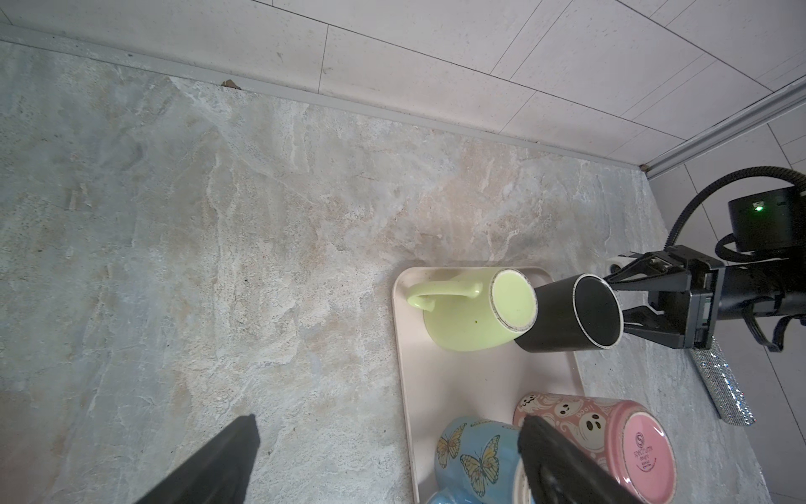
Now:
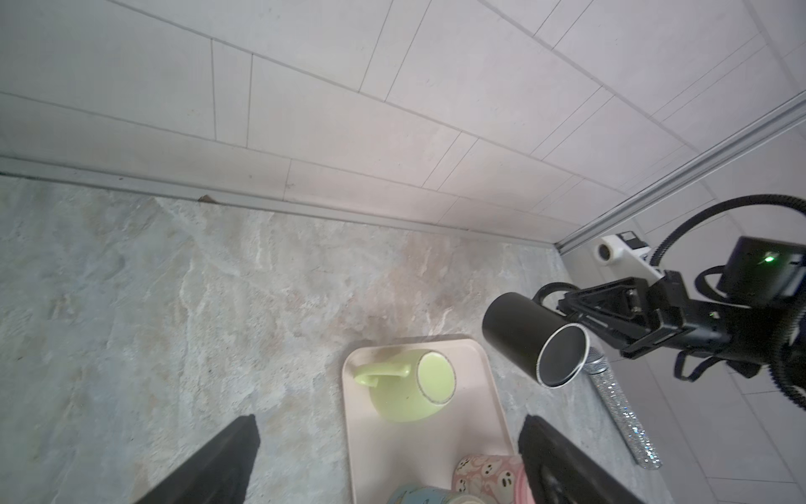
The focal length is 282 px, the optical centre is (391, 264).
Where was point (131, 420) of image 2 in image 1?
[165, 326]
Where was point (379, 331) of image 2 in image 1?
[433, 251]
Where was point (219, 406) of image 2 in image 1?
[259, 319]
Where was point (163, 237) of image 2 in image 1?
[183, 125]
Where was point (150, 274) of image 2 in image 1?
[172, 167]
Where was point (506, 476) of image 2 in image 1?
[593, 419]
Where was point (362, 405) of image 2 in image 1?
[416, 330]
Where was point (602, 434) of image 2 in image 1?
[682, 384]
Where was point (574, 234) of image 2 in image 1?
[671, 152]
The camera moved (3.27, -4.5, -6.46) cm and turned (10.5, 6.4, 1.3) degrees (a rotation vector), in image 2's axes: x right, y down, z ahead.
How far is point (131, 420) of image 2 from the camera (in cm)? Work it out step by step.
Same point in image 1: (165, 326)
Lens distortion: small, but non-square pixels can throw off triangulation
Depth by eye ≈ 27.2 cm
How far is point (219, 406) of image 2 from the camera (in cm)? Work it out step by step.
Same point in image 1: (259, 319)
Lens distortion: small, but non-square pixels can throw off triangulation
Depth by eye ≈ 30.7 cm
